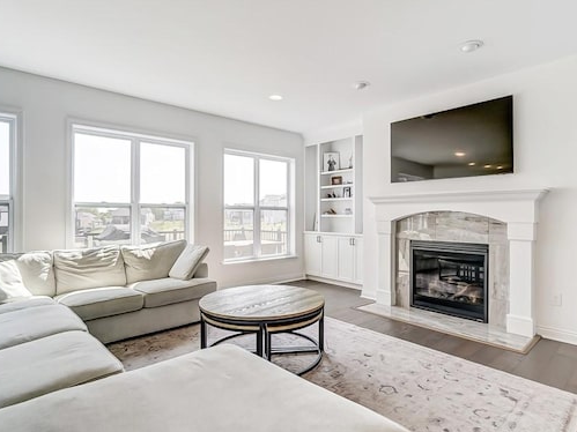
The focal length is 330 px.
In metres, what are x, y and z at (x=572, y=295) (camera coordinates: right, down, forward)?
(2.62, 0.73, 2.97)

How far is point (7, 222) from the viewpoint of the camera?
138 inches

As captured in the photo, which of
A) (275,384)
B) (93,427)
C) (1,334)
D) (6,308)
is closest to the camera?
(93,427)

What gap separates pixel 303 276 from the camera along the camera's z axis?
609cm

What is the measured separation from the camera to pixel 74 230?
387 centimetres

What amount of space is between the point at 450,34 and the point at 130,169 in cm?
381

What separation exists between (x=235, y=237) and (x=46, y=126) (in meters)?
2.71

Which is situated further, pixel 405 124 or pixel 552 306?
pixel 405 124

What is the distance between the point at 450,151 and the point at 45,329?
3965mm

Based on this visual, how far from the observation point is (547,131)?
10.2 feet

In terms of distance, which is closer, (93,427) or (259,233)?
(93,427)

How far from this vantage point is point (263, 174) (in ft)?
18.6

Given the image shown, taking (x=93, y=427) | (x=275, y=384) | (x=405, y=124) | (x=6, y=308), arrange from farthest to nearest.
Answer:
(x=405, y=124)
(x=6, y=308)
(x=275, y=384)
(x=93, y=427)

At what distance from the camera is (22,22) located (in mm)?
2586

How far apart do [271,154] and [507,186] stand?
3451 mm

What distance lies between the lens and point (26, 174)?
350 centimetres

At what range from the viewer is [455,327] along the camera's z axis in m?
3.39

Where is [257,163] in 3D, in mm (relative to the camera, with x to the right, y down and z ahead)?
(-509, -874, 5563)

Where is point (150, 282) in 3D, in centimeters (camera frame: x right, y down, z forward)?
(-147, 71, 363)

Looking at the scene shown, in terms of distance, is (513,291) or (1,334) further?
(513,291)

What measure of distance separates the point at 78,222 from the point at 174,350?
6.71 ft

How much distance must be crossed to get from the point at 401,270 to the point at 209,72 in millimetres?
3246

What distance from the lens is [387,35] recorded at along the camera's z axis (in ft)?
8.61
